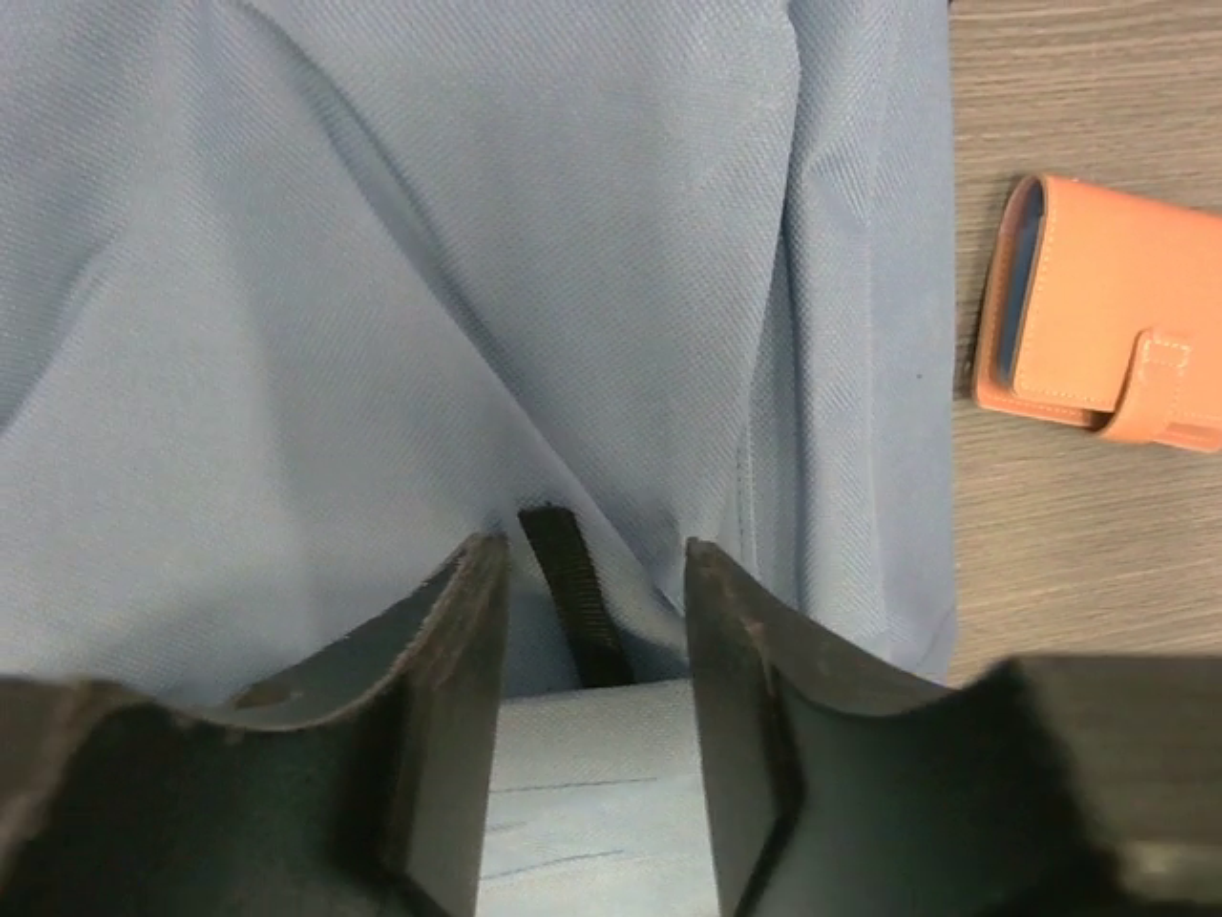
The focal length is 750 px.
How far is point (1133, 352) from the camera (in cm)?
24.5
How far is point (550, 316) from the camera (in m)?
0.131
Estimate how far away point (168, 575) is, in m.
0.133
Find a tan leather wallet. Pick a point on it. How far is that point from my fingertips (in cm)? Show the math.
Where the fingertips would meet: at (596, 554), depth ~ 14.9 cm
Tan leather wallet: at (1100, 323), depth ~ 24.2 cm
Ahead = object depth - fingertip depth = 24.2 - 14.9 = 9.3 cm
Right of the fingertips ~ 16.2 cm
Down from the fingertips ~ -6.3 cm
Total distance = sqrt(ahead**2 + right**2 + down**2) = sqrt(9.3**2 + 16.2**2 + (-6.3)**2) = 19.7 cm
